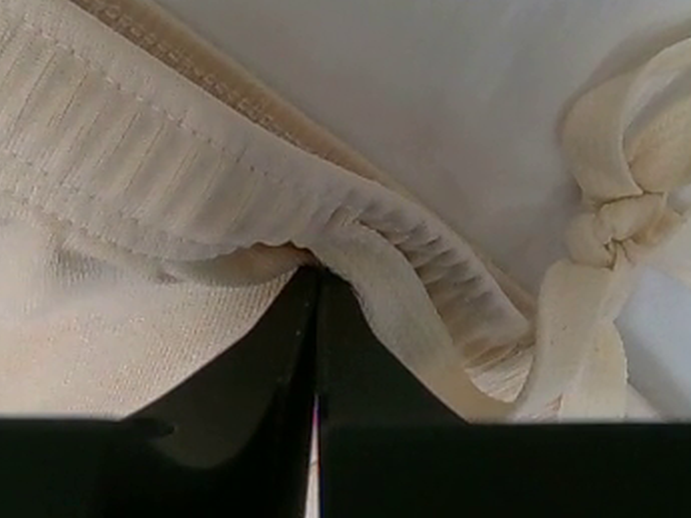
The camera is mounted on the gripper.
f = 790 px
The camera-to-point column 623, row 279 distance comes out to 161 mm.
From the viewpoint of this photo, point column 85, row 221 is 133 mm away.
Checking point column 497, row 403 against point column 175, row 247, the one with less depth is point column 175, row 247.
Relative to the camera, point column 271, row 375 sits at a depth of 94 mm.
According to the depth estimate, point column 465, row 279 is 150 mm from the camera.
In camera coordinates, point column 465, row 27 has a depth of 137 mm.
